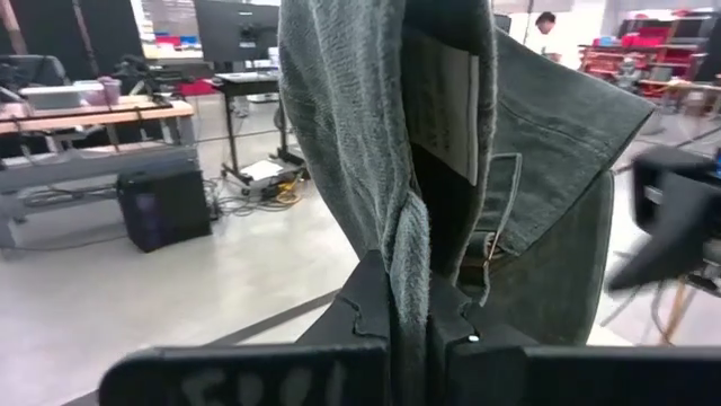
Q1. What's the z-distance of pixel 153,238 from the camera? Report lengths in centimetres. Answer in a sentence.
A1. It's roughly 250 cm from the lens.

Q2. Depth reading at pixel 85,176? Report lengths in centimetres. Answer in a sentence.
A2. It's 249 cm away.

Q3. Could you estimate how far pixel 652,213 is from the camera? Report lengths in centimetres. Tell me briefly.
A3. Close to 24 cm.

Q4. From the camera's point of view, which is nearer: pixel 236,222 or pixel 64,327? Tell me briefly.
A4. Going with pixel 64,327.

Q5. From this vantage point, how far off is pixel 126,328? Report lengths in centimetres. Answer in a sentence.
A5. I'd estimate 186 cm.

Q6. In this picture, how far from the camera is pixel 194,311? Report lengths in centimetres. Answer in a sentence.
A6. Its depth is about 200 cm.

Q7. How far is pixel 126,328 located from pixel 652,213? Report lengths in centimetres. Answer in a sentence.
A7. It's about 223 cm.

